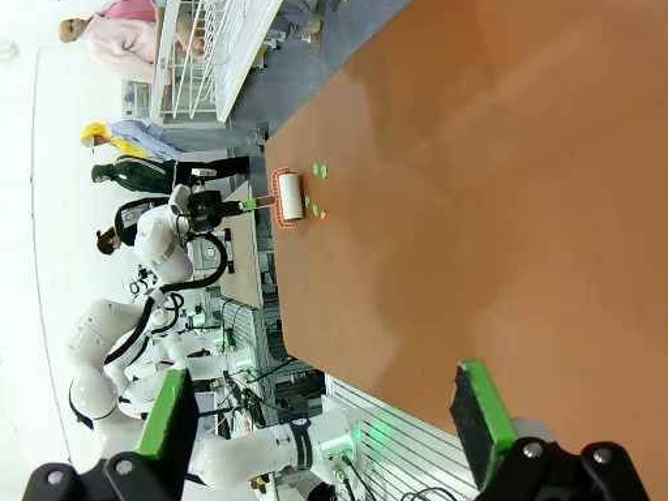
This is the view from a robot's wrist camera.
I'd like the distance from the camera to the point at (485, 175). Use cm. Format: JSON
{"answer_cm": 53}

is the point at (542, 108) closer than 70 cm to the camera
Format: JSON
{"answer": true}

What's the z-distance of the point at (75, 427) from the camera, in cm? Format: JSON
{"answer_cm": 339}

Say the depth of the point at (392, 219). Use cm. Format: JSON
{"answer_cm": 75}

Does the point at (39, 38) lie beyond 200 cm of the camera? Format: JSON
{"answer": true}

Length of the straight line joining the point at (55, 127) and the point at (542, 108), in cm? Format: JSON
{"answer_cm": 431}

